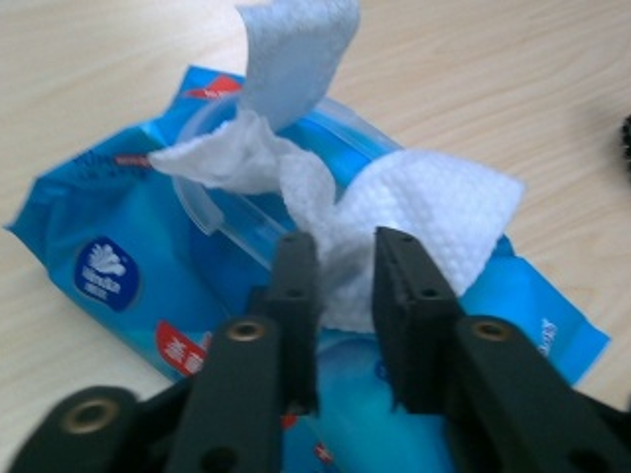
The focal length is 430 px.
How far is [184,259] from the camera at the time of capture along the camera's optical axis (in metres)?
0.15

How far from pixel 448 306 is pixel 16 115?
266 millimetres

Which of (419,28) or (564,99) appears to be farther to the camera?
(419,28)

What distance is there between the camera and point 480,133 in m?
0.27

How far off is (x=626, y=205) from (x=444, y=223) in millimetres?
208

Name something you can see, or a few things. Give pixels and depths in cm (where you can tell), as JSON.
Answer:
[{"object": "blue wet-wipe pack", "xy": [184, 286], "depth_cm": 15.1}, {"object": "white wipe", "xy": [350, 207]}]

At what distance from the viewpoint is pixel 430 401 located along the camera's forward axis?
0.08 metres

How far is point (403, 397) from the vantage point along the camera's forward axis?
7.9 cm

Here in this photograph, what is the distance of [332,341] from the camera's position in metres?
0.13

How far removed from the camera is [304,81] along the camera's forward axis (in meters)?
0.12

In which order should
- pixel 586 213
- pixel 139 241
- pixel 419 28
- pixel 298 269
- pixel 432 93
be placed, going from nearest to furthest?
pixel 298 269, pixel 139 241, pixel 586 213, pixel 432 93, pixel 419 28

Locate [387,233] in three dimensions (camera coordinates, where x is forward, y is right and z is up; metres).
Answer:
(0.097, 0.016, 0.001)

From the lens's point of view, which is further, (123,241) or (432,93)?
(432,93)

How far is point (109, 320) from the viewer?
16.4cm

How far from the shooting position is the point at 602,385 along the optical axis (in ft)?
0.65

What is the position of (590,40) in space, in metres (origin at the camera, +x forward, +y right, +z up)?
(0.333, 0.212, 0.151)

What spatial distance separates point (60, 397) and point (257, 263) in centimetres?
11.4

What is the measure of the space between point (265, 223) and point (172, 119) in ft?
0.17
